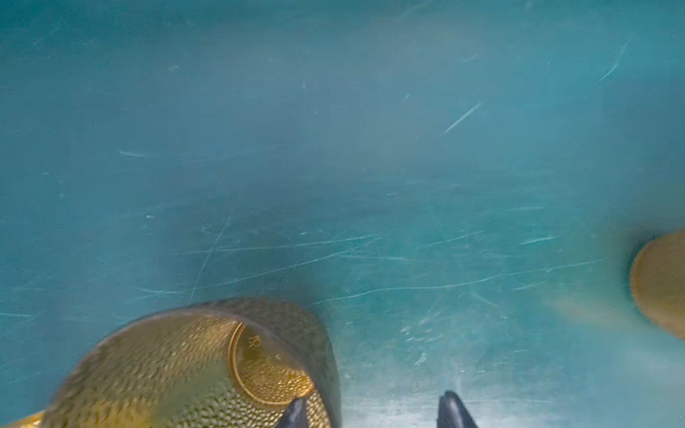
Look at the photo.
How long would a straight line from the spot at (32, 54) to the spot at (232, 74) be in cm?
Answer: About 10.7 centimeters
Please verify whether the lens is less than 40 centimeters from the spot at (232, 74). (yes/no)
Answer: Yes
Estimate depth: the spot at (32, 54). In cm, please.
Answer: About 19.9 centimeters
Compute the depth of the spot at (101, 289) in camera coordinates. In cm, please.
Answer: About 18.6 centimeters
